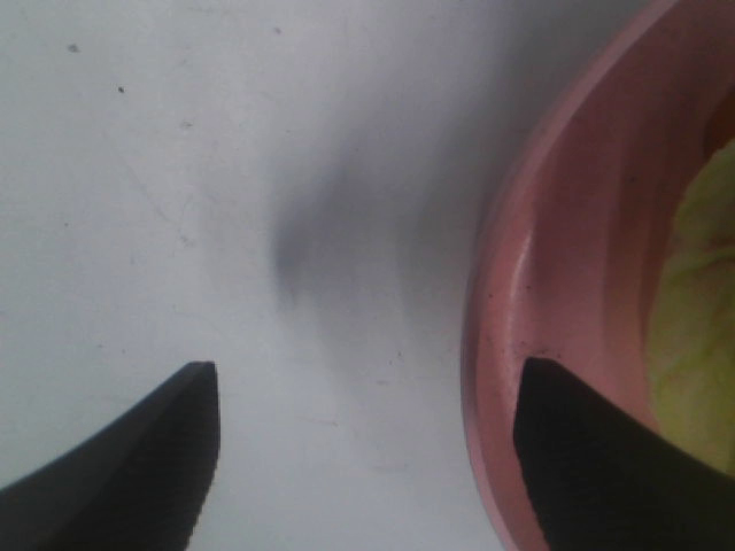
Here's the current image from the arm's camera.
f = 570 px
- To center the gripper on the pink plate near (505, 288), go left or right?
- Right
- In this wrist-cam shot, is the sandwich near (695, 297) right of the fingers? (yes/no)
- Yes
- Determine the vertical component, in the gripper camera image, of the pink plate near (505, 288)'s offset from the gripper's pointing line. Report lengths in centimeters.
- 0.7 centimeters up
